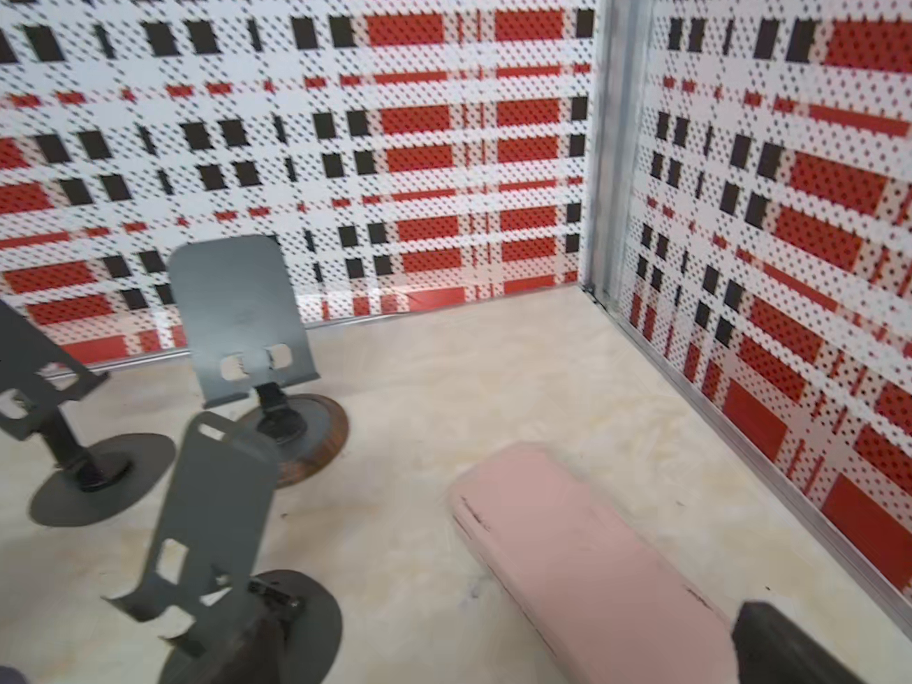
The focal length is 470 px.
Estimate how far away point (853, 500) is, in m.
0.331
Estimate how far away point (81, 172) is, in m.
0.409
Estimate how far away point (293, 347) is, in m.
0.319
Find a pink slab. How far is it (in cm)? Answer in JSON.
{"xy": [633, 634], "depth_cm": 21.3}
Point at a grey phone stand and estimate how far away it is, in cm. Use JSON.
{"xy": [228, 276], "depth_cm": 30.6}
